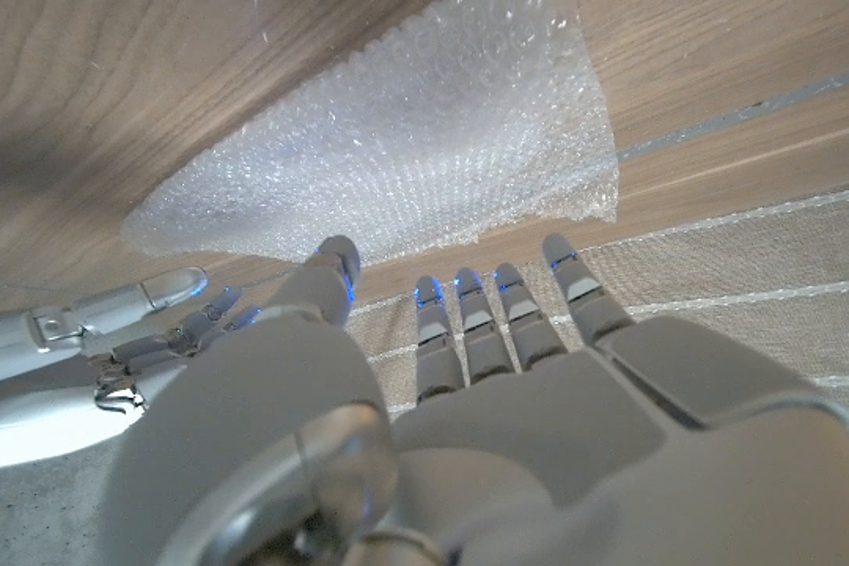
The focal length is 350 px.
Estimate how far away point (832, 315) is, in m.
0.454
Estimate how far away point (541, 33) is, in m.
0.194
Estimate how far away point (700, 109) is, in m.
0.275
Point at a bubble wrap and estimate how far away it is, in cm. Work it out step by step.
Location: (418, 143)
Endpoints: (176, 173), (602, 97)
Apparent size = sqrt((602 - 176)^2 + (173 - 97)^2) = 433 px
Actual size: about 32.8 cm
Depth = focal length * actual size / apparent size = 350 * 32.8 / 433 = 26.5 cm
